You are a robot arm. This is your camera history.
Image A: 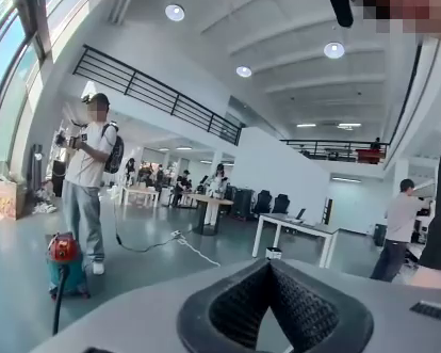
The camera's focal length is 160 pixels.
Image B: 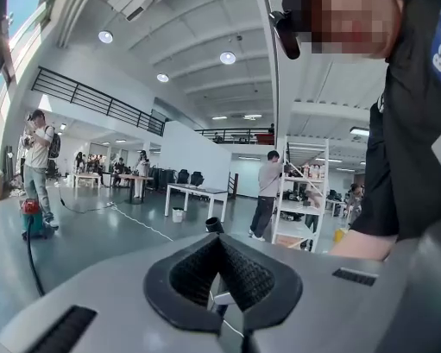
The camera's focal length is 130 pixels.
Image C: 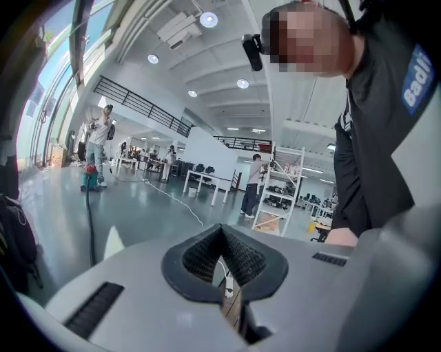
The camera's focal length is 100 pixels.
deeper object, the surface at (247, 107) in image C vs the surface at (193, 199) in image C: the surface at (247, 107) in image C
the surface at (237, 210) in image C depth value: 2.72 m
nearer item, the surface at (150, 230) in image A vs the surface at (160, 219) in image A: the surface at (150, 230) in image A
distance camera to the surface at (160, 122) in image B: 6.43 m
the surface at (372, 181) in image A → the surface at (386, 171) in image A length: 1.13 m
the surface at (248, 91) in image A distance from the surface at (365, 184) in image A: 6.46 m
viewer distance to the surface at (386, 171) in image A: 3.26 m
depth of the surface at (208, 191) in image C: 4.53 m
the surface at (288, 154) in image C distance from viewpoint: 1.86 m
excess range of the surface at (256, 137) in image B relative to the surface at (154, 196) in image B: 1.71 m
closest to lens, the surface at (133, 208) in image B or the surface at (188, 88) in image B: the surface at (133, 208) in image B
